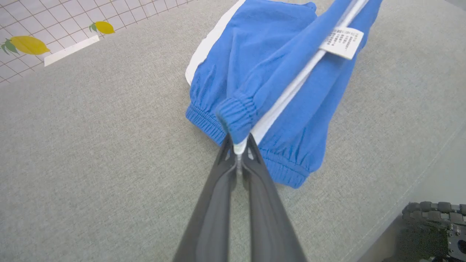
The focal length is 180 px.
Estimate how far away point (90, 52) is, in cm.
30.2
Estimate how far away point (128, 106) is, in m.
0.231
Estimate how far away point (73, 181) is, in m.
0.189
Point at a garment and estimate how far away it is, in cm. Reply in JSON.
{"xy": [266, 46], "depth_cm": 25.4}
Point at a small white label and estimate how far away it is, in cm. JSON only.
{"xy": [342, 42], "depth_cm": 11.9}
